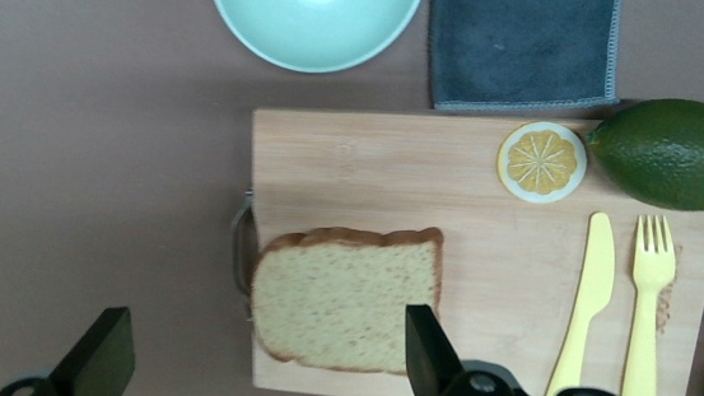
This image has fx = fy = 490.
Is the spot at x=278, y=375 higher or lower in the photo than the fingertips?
lower

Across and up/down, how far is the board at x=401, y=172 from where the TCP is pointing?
right by 8.5 cm and up by 1.0 cm

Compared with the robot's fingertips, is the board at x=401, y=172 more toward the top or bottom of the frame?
top

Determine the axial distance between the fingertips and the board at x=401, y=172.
19.8 cm

